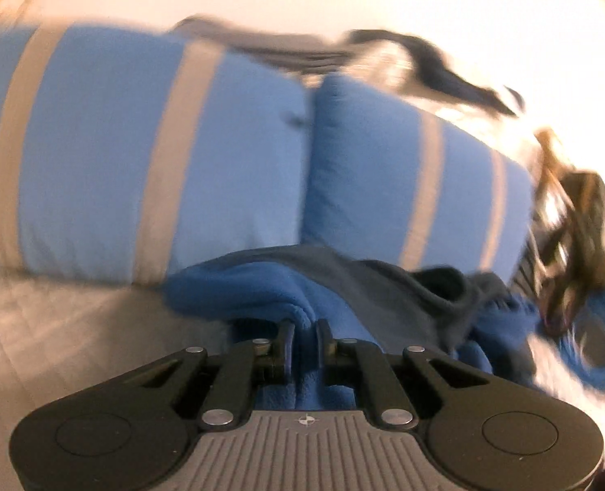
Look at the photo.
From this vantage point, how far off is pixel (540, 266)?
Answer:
Seen from the camera, pixel (540, 266) lies at a depth of 57.4 cm.
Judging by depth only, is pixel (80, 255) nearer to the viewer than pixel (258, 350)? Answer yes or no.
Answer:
no
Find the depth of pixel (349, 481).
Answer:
The camera is separated from pixel (349, 481) by 4.0 cm.
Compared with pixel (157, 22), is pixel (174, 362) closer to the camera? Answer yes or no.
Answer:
yes
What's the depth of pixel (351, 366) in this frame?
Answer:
In camera coordinates, pixel (351, 366) has a depth of 9.2 cm.
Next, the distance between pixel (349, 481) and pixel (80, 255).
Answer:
The distance from pixel (349, 481) to pixel (80, 255) is 35.3 cm.
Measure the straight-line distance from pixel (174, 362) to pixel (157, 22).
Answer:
The actual distance between pixel (174, 362) and pixel (157, 22) is close to 68.9 cm.
